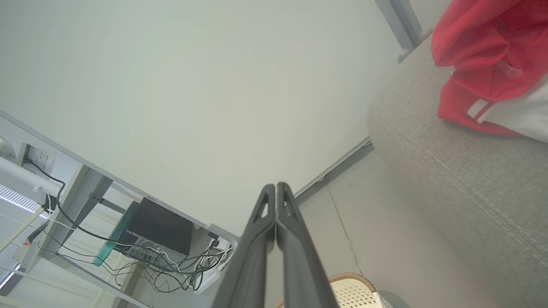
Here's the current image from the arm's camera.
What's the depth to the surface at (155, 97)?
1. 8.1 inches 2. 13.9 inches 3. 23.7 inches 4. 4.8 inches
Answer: 3. 23.7 inches
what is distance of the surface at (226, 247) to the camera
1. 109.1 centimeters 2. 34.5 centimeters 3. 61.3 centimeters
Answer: 1. 109.1 centimeters
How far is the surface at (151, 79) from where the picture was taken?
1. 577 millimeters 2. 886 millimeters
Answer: 1. 577 millimeters
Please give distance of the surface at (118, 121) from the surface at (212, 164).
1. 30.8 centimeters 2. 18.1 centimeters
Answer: 1. 30.8 centimeters
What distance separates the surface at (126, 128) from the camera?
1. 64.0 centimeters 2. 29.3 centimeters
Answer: 1. 64.0 centimeters
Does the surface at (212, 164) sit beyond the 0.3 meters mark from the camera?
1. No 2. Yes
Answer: 2. Yes
